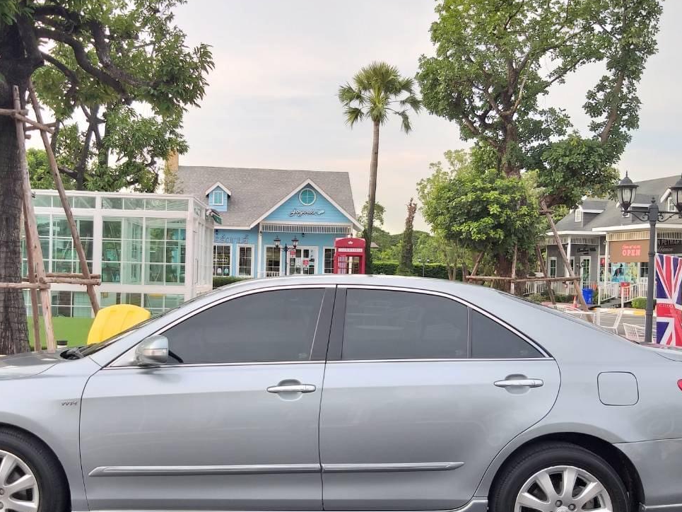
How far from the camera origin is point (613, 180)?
25.9 m

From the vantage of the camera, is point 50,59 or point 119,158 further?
point 119,158

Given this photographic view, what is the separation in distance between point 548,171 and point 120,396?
23107 mm

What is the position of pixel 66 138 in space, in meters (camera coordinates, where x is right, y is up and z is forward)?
(-8.20, 3.50, 22.68)

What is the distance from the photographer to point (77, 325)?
54.2ft

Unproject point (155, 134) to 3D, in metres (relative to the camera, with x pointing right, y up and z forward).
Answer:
(-5.25, 3.44, 21.58)

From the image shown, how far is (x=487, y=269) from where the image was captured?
31318 millimetres

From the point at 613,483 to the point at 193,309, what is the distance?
7.96 ft

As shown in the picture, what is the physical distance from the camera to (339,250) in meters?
34.9

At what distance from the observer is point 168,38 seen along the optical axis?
11.0 m

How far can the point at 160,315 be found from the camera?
14.5ft

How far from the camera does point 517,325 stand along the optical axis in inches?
171

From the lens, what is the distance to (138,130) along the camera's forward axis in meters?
21.3

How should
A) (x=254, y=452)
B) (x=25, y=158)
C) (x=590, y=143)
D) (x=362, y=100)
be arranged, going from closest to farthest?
(x=254, y=452)
(x=25, y=158)
(x=590, y=143)
(x=362, y=100)

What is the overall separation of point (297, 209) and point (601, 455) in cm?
3986

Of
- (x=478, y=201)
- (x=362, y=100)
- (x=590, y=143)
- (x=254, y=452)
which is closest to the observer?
(x=254, y=452)

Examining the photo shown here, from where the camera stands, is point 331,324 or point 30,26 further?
point 30,26

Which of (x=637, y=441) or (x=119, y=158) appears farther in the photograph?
(x=119, y=158)

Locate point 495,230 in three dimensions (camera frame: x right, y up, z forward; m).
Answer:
(3.67, 0.59, 18.78)

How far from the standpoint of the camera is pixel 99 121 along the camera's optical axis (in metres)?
20.1

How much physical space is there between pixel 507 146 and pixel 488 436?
2263 cm

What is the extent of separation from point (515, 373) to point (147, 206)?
1371 centimetres

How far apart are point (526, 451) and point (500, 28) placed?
2304 centimetres
